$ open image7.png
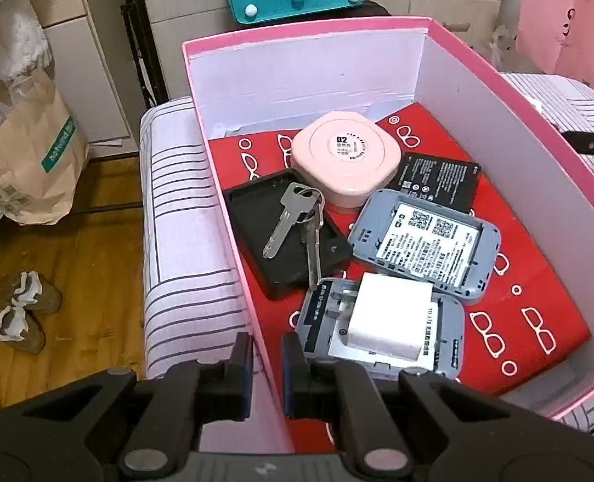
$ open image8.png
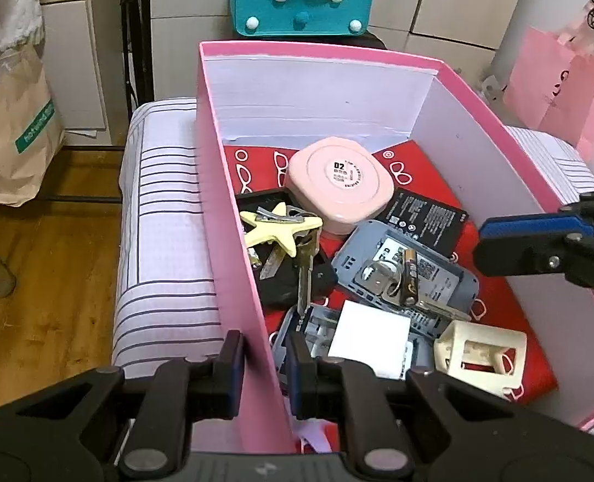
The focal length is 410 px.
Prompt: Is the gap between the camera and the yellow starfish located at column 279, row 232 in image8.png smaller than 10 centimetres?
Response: No.

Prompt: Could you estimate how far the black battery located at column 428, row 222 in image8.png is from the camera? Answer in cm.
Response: 30.4

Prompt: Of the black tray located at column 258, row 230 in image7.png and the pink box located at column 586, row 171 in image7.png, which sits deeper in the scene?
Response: black tray

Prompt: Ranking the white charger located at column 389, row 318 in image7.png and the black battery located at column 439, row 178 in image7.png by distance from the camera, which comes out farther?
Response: black battery

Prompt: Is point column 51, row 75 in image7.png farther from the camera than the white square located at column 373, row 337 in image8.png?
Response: Yes.

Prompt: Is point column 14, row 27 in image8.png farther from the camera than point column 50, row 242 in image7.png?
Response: No.

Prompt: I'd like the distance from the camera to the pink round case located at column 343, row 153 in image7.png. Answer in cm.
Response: 29.8

